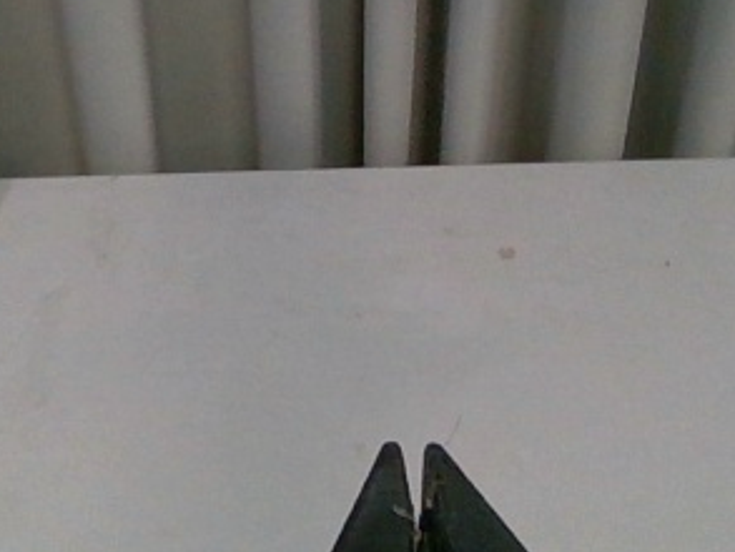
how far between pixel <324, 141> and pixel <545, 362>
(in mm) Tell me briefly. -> The direct distance between pixel <324, 141> and pixel <545, 362> works out to 238 mm.
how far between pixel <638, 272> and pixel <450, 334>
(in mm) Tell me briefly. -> The direct distance between pixel <638, 272> and pixel <450, 334> works out to 104 mm.
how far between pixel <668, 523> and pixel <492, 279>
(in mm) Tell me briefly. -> The direct distance between pixel <668, 523> and pixel <492, 279> works out to 154 mm.
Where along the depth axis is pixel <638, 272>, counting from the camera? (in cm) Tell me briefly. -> The range from the camera to pixel <638, 272> is 47.3 cm.
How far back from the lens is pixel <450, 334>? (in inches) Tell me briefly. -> Along the camera's viewing axis, pixel <450, 334> is 16.9 in out.
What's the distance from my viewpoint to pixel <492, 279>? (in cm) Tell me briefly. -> The z-distance from the camera to pixel <492, 279> is 46.6 cm.
